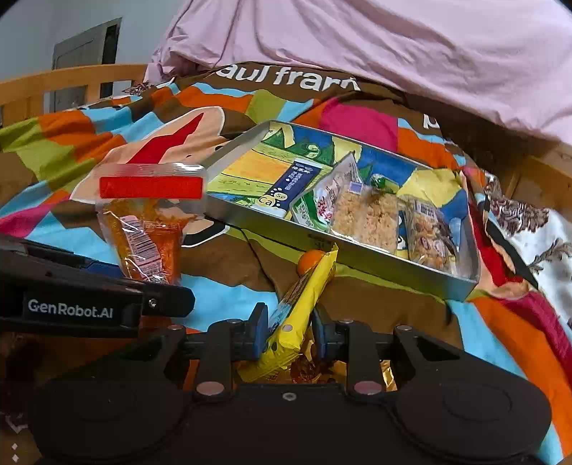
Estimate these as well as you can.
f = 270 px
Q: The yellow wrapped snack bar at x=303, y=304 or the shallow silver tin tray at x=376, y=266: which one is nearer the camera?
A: The yellow wrapped snack bar
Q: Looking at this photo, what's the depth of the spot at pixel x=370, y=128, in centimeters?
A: 45.1 centimeters
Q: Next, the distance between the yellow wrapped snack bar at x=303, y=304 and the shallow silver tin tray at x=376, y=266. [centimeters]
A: 13.3 centimeters
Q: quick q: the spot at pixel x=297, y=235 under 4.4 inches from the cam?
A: Nope
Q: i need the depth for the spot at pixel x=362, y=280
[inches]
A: 9.2 inches
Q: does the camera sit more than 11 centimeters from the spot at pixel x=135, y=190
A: Yep
